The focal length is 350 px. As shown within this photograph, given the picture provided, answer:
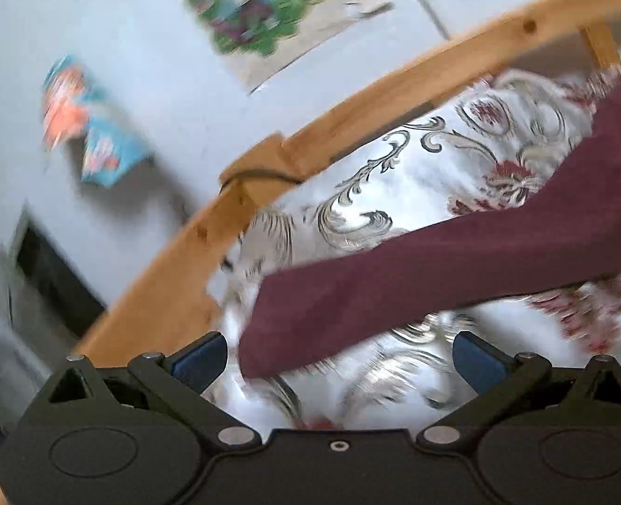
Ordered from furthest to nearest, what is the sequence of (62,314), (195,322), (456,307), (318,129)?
(62,314), (318,129), (195,322), (456,307)

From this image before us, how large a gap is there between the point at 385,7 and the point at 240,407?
51.1 cm

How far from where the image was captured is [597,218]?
192 mm

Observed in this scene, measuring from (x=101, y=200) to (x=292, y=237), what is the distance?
0.594 metres

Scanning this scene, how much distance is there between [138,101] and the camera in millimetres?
545

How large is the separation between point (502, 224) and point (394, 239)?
3.13 inches

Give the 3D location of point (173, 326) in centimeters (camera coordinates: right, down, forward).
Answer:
(-12.4, 6.6, 29.5)

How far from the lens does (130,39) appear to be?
1.589ft

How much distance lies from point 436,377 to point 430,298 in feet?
0.152

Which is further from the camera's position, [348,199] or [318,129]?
[318,129]

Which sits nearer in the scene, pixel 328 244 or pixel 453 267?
pixel 453 267

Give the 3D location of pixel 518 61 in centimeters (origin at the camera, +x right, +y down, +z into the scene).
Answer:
(27.2, -25.7, 35.7)

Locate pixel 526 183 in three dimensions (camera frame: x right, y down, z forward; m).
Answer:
(0.191, -0.061, 0.265)

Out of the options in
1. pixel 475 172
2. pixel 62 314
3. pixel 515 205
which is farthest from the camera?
pixel 62 314

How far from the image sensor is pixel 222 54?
481mm

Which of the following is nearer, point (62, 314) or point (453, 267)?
point (453, 267)

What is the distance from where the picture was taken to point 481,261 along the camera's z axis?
0.191 m

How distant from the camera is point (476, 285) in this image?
0.620ft

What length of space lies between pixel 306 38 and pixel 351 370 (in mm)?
459

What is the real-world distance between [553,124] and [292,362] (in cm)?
36.5

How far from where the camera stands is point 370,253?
0.718 ft

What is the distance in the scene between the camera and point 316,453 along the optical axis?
55 millimetres

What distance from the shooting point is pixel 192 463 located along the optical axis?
0.169ft
